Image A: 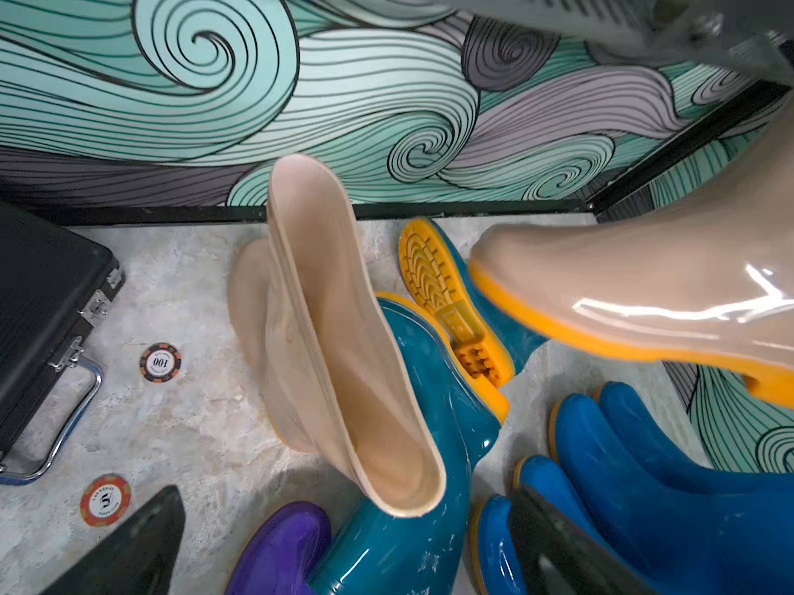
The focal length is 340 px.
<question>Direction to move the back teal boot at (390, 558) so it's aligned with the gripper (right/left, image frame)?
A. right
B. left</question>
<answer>B</answer>
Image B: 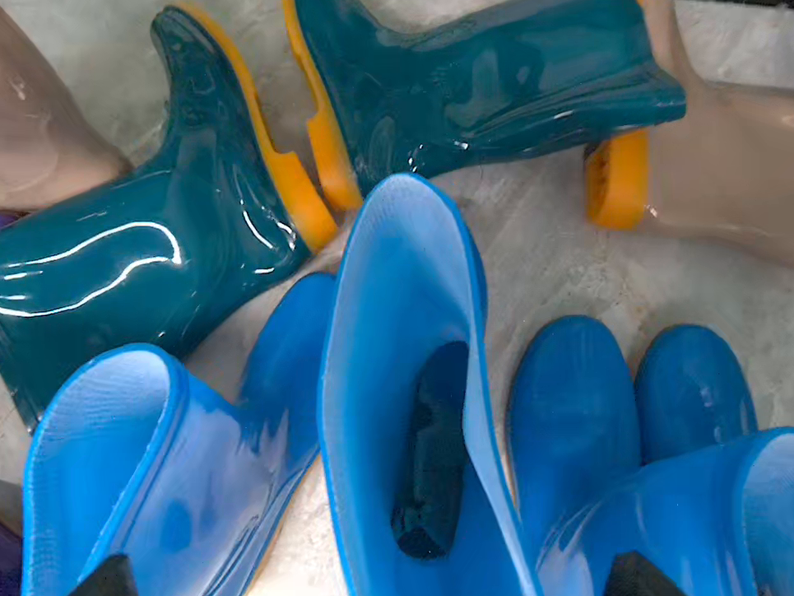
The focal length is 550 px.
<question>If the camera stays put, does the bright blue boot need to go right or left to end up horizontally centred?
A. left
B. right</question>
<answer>B</answer>
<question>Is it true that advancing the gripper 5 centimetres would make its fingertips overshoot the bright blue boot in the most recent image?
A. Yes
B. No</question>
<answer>B</answer>
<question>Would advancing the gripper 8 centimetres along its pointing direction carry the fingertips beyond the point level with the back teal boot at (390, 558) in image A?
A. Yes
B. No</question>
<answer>B</answer>
